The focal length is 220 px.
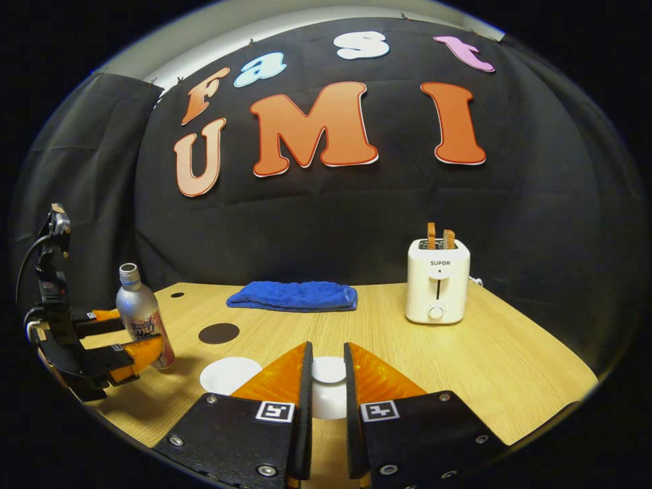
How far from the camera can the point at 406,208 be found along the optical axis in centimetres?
52.9

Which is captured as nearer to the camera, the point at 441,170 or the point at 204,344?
the point at 204,344

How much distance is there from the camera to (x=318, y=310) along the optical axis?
19.55 inches

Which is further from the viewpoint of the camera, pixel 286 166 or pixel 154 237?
pixel 154 237

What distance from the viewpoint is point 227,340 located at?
1.203 feet

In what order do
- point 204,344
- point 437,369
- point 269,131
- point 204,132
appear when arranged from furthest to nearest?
point 204,132 > point 269,131 > point 204,344 > point 437,369

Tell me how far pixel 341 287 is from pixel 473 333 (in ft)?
1.174

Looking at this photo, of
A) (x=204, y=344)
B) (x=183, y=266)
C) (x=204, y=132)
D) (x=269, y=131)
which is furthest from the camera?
(x=183, y=266)

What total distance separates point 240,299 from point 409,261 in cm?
45.1

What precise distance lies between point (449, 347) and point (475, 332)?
68mm

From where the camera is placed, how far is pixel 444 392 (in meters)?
0.063

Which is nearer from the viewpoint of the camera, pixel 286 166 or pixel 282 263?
pixel 286 166

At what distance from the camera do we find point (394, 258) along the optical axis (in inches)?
23.01

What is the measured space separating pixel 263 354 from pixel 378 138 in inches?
23.88

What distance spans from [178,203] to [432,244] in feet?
2.901

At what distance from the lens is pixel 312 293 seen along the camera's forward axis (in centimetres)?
56.4

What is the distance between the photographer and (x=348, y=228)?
588mm

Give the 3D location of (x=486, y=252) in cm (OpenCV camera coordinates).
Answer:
(44.4, 2.3, 48.0)

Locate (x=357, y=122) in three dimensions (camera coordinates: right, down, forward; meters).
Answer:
(0.084, -0.370, 0.491)

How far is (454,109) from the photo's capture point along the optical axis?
385 millimetres

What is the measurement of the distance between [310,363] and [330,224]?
504 millimetres

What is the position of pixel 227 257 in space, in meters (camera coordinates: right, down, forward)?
(-0.341, 0.048, 0.699)

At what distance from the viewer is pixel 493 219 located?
446 millimetres
